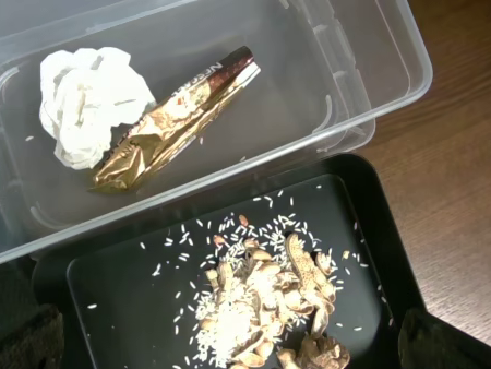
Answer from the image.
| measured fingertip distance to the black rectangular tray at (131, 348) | 227 millimeters |
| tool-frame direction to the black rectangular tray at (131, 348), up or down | down |
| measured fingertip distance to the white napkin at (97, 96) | 219 millimeters |
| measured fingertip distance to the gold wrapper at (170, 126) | 214 millimeters |
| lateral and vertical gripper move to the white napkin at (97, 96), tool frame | 98 millimeters left and 30 millimeters up |
